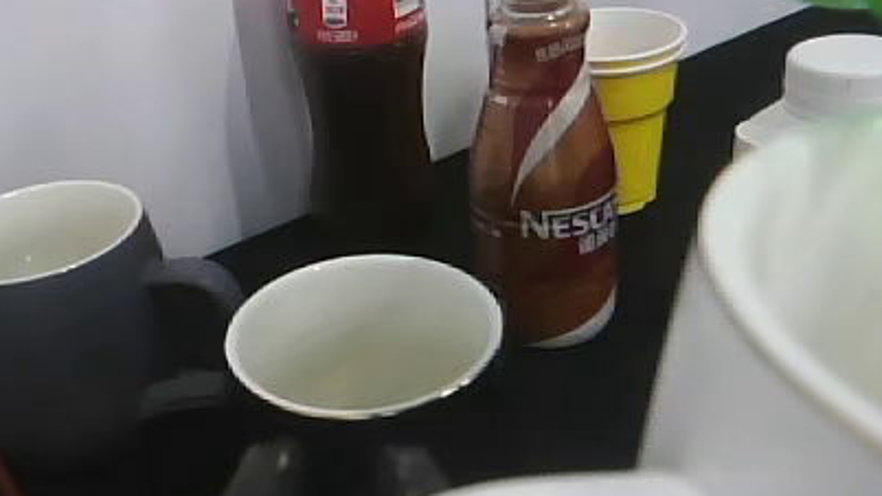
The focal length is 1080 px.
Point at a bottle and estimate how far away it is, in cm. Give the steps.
Position in the image: (543, 178)
Edge pixels: (475, 137), (608, 137)
Size in the image = 608 − 475 = 133 px
Real size ≈ 4.9 cm
Distance = focal length × real size / size in the image = 1080 × 4.9 / 133 = 39.8 cm
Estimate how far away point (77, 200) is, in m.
0.406
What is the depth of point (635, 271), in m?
0.459
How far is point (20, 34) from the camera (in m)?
0.424
